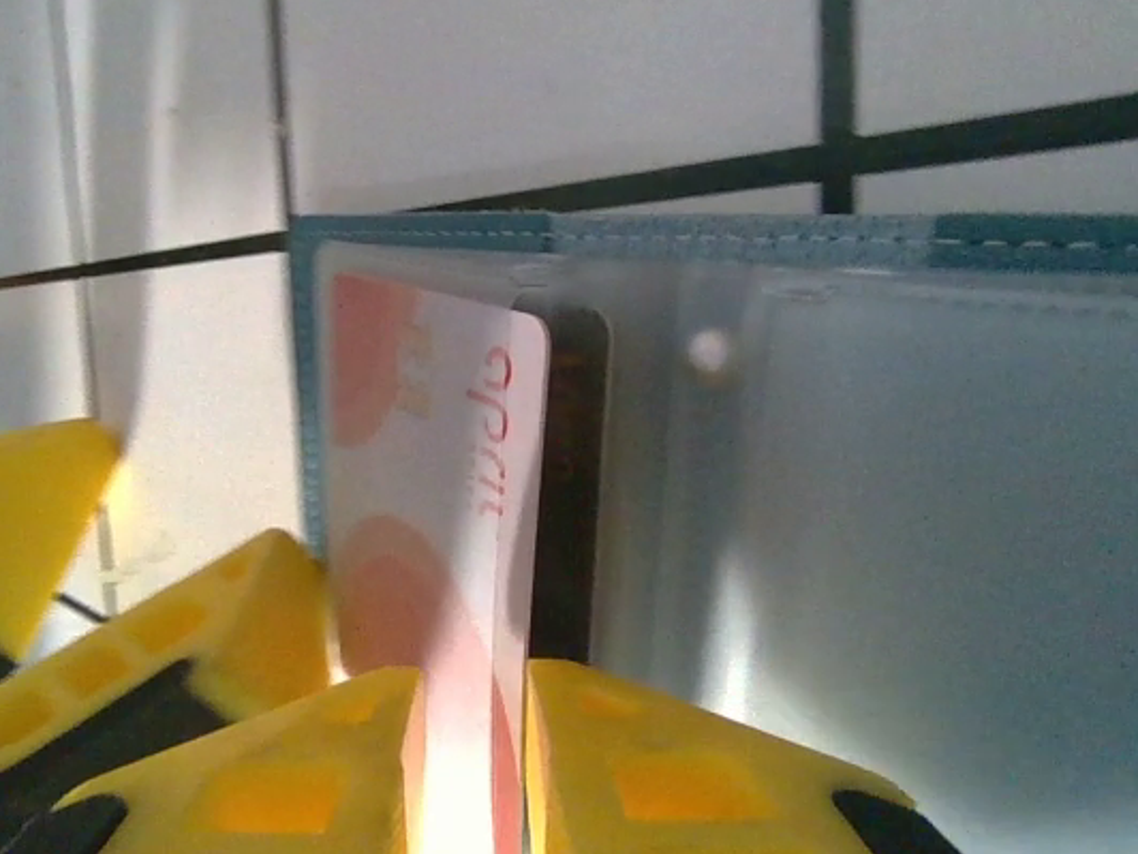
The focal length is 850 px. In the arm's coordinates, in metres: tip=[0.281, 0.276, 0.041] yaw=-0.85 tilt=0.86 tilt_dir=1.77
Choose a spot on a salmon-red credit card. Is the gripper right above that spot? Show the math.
Salmon-red credit card: at (458, 495)
Going straight down, the gripper lands at: (583, 657)
Offset right in the picture ~ -0.011 m
Offset up in the picture ~ 0.021 m
Picture right, in the arm's axes = (cos(yaw), sin(yaw)) = (cos(-0.85), sin(-0.85)) = (0.660, -0.751)
Picture up, in the arm's axes = (-sin(yaw), cos(yaw)) = (0.751, 0.660)
Move = offset right * picture right + offset up * picture up = -0.011 * (0.660, -0.751) + 0.021 * (0.751, 0.660) = (0.009, 0.022) m
New position = tip + move = (0.281, 0.276) + (0.009, 0.022) = (0.290, 0.298) m
Length of the move = sqrt(0.009**2 + 0.022**2) = 0.024 m
Lined up (within 0.02 m)? 0.024 >= 0.02, so no
